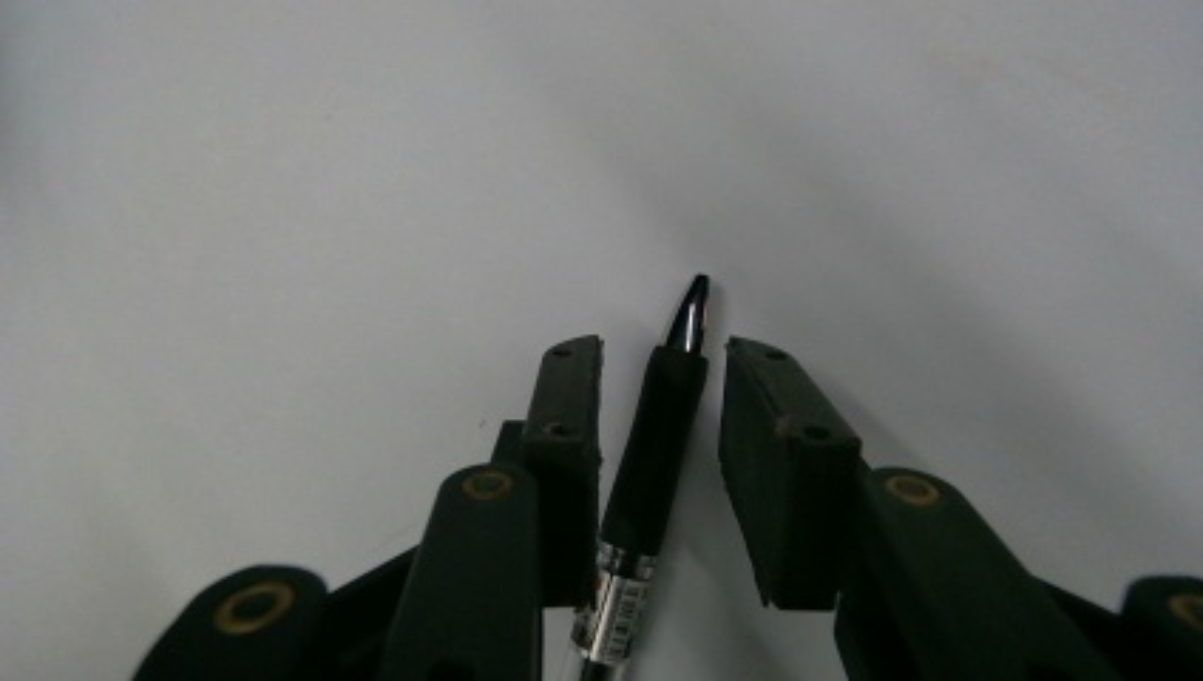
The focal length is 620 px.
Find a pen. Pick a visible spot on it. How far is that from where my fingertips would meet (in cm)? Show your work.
Where the fingertips would meet: pixel (649, 376), depth ~ 11.2 cm
Pen: pixel (639, 495), depth ~ 11.5 cm
Ahead = object depth - fingertip depth = 11.5 - 11.2 = 0.3 cm
Right of the fingertips ~ -0.2 cm
Down from the fingertips ~ 2.2 cm
Total distance = sqrt(ahead**2 + right**2 + down**2) = sqrt(0.3**2 + (-0.2)**2 + 2.2**2) = 2.2 cm
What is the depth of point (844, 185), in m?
0.129
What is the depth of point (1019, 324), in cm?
12.0
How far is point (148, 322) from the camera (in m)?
0.145
